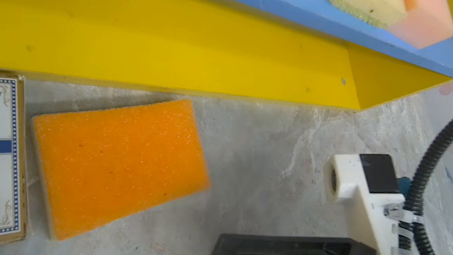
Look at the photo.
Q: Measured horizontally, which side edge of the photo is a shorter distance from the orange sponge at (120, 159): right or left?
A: left
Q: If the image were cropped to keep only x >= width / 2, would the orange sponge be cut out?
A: yes
